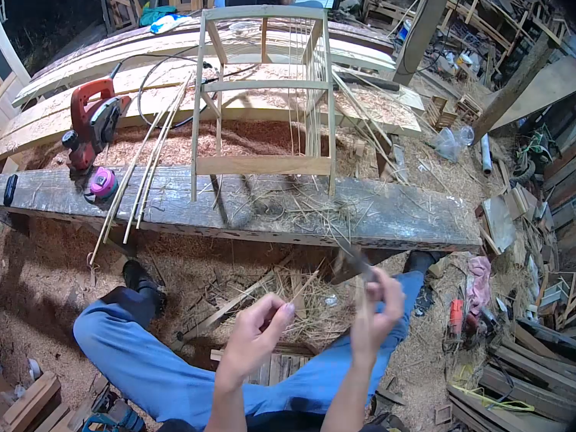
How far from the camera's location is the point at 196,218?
38.6 cm

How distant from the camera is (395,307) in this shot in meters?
0.30

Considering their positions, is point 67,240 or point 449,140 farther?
point 449,140

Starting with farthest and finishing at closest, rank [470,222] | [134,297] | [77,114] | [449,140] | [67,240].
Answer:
[449,140]
[67,240]
[134,297]
[470,222]
[77,114]

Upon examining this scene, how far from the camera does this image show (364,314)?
0.31 m

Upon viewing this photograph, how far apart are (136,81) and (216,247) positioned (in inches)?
25.62

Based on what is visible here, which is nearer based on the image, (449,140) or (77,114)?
(77,114)

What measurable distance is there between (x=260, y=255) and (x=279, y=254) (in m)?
0.07

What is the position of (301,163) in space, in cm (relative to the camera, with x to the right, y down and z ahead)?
(2.0, -7.7, 34.3)

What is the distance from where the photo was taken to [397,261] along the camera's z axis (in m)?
0.98

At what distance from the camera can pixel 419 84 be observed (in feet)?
5.54

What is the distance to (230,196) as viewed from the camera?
0.41m

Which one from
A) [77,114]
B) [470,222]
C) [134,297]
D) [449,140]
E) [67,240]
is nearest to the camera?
[77,114]

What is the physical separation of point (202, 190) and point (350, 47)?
765mm

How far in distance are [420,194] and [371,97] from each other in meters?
0.32

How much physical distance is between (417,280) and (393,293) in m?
0.63

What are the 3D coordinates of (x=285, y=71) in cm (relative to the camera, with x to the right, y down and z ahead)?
(0.0, -41.1, 58.1)

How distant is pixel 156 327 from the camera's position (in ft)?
2.34

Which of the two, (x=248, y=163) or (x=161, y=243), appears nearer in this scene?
(x=248, y=163)

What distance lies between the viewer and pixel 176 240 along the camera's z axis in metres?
0.83

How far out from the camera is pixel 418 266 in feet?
2.95

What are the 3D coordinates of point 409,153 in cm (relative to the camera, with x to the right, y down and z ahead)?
(72.6, -36.8, 123.7)

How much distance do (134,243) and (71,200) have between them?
0.49 meters
